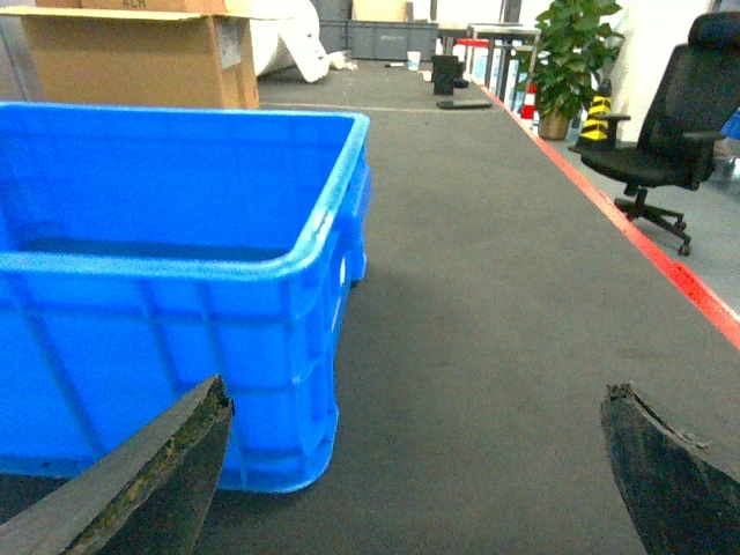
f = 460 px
farther one between the spot at pixel (360,431) and the spot at pixel (519,187): the spot at pixel (519,187)
range to the spot at pixel (319,445): 30.0 cm
the spot at pixel (26,341)/the spot at pixel (374,350) closer to camera: the spot at pixel (26,341)
the spot at pixel (149,244) observed depth: 54.7 cm
